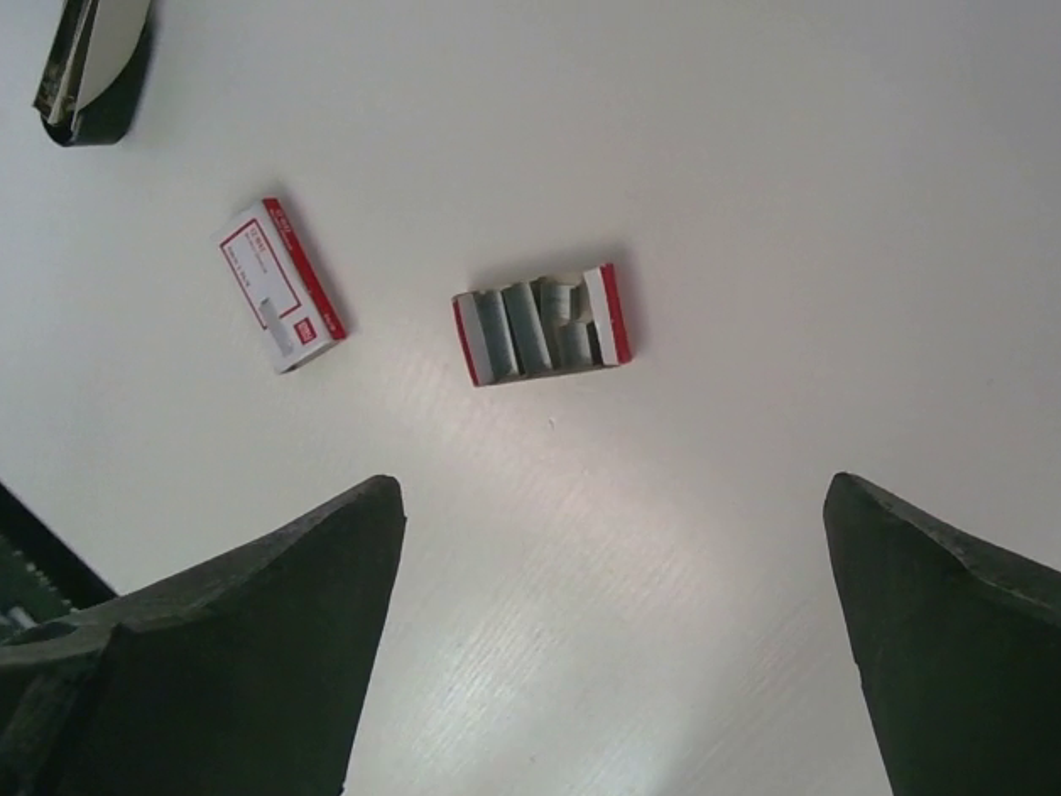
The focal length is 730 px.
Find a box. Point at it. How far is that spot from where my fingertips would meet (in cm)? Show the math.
Where the fingertips would meet: pixel (612, 490), depth ≈ 14.9 cm
Box: pixel (259, 244), depth ≈ 31.9 cm
Ahead = object depth - fingertip depth = 31.9 - 14.9 = 17.0 cm
Right of the fingertips ≈ -15.8 cm
Down from the fingertips ≈ -8.9 cm
Total distance = √(ahead² + right² + down²) = √(17.0² + (-15.8)² + (-8.9)²) = 24.9 cm
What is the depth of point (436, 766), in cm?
37.8
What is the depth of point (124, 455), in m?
0.410
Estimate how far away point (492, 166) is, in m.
0.275
